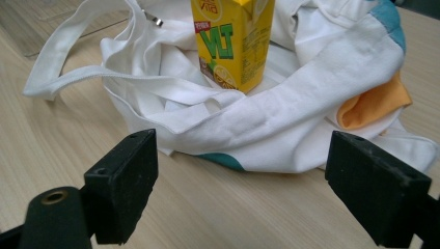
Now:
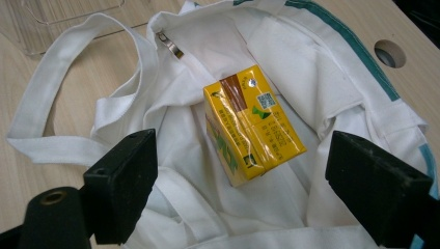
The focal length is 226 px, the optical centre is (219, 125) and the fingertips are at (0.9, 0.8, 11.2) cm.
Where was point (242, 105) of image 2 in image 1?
out of view
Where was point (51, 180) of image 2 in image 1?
[69, 134]
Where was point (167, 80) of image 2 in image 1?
[155, 35]
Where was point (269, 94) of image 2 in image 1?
out of view
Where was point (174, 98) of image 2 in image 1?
[166, 38]
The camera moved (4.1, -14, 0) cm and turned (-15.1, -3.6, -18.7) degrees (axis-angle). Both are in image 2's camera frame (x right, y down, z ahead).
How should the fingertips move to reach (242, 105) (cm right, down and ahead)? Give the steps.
Same point in image 1: out of view, so can't triangulate
Depth ≈ 13.9 cm
Right of the camera = (x - centre x) * depth / focal length = (242 - 219) * 13.9 / 226 = 1.4 cm
Down from the camera = (y - centre y) * depth / focal length = (105 - 125) * 13.9 / 226 = -1.2 cm
Offset = (right, down, depth) - fingertips = (1.4, -1.2, 13.9) - (0.9, 0.8, 11.2) = (0.5, -2.0, 2.7) cm
Between the fingers? no
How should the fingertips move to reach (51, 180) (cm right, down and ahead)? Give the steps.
Same point in image 1: (69, 134)
Lens distortion: small
Corrected for the turn = (69, 134) rotated by (15.1, 3.6, 18.7) degrees = (96, 28)
Disparity in y = 28 - 180 = -152 px
Pixels from centre = 28 - 125 = -97 px
Depth = (focal length * move down - pixels from centre * move ahead) / disparity = (226 * (-14) - (-97) * 0) / (-152) = (-3164 - 0) / (-152) = -3164 / (-152) = 20.8 cm
Right of the camera = (x - centre x) * depth / focal length = (51 - 219) * 20.8 / 226 = -15.5 cm
Down from the camera = (y - centre y) * depth / focal length = (180 - 125) * 20.8 / 226 = 5.1 cm
Offset = (right, down, depth) - fingertips = (-15.5, 5.1, 20.8) - (0.9, 0.8, 11.2) = (-16.4, 4.3, 9.6) cm
Between the fingers? no
